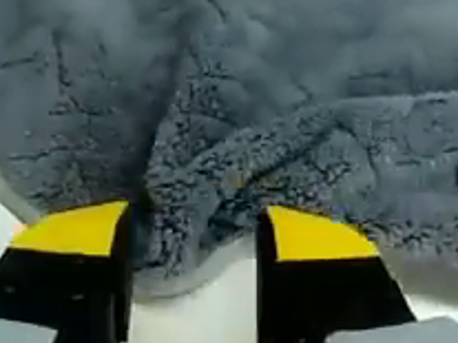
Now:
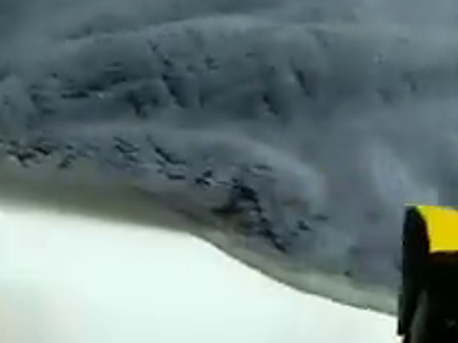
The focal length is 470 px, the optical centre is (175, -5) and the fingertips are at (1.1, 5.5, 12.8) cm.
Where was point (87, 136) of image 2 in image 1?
[426, 212]
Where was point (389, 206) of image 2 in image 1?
out of view
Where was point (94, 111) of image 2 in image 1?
[422, 181]
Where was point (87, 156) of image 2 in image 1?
[427, 235]
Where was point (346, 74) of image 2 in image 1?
out of view
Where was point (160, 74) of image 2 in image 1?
out of view
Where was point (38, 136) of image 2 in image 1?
[379, 209]
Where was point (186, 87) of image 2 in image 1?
out of view
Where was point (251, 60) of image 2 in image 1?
out of view
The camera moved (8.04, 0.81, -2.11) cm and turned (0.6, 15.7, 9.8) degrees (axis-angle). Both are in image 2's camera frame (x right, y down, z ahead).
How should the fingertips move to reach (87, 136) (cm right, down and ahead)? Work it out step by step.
Match in image 1: (426, 212)
Lens distortion: too large to triangulate
Depth ≈ 15.2 cm
Right of the camera ≈ -3.0 cm
Down from the camera ≈ 4.8 cm
From the fingertips = (right, down, depth) − fingertips = (-3.0, 4.8, 15.2) − (1.1, 5.5, 12.8) = (-4.1, -0.7, 2.4) cm
Between the fingers? no
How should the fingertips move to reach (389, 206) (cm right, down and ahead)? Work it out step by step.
Match in image 1: out of view, so can't triangulate
Depth ≈ 14.4 cm
Right of the camera ≈ 7.7 cm
Down from the camera ≈ 7.6 cm
From the fingertips = (right, down, depth) − fingertips = (7.7, 7.6, 14.4) − (1.1, 5.5, 12.8) = (6.6, 2.1, 1.6) cm
Between the fingers? no
